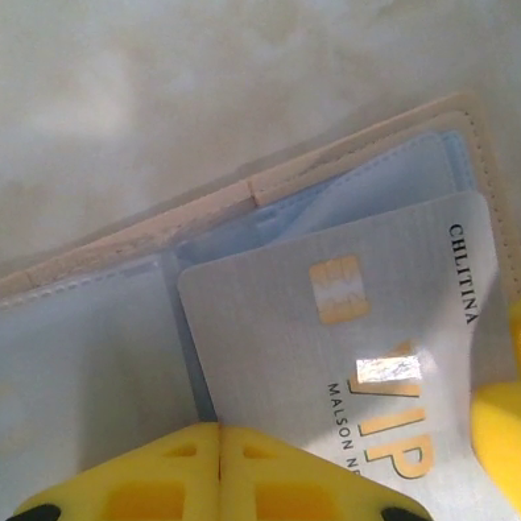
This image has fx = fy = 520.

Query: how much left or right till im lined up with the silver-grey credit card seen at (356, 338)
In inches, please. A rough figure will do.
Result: 1 inch to the right
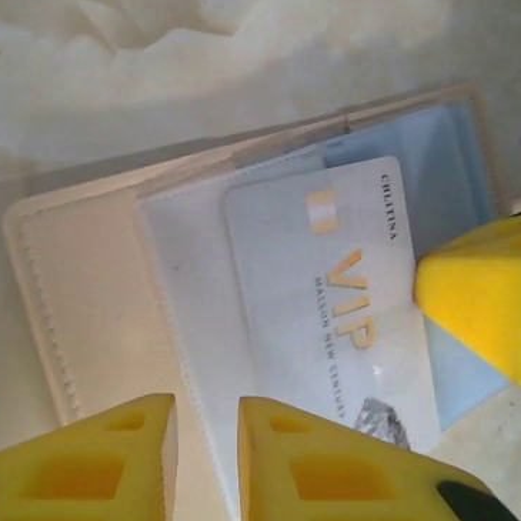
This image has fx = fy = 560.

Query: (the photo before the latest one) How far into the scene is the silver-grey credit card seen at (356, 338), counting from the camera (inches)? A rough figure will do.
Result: 4 inches
